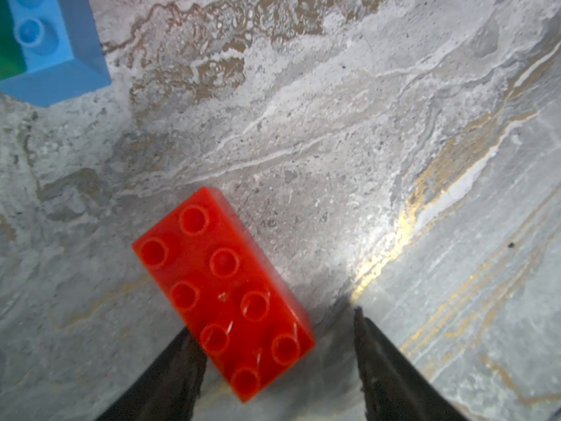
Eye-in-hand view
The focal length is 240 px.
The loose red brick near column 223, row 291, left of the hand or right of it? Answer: left
